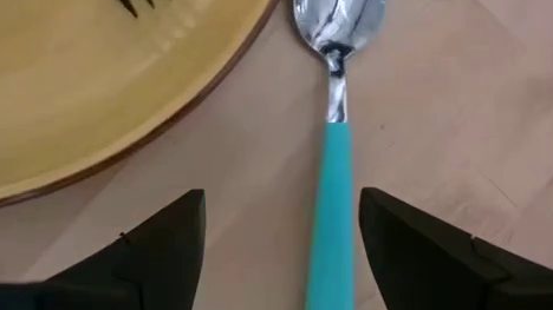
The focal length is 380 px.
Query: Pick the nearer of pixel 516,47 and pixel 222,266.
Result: Pixel 222,266
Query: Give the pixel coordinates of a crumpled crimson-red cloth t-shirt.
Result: Can't see any crumpled crimson-red cloth t-shirt
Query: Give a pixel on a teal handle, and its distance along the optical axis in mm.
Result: 330,232, 154 millimetres
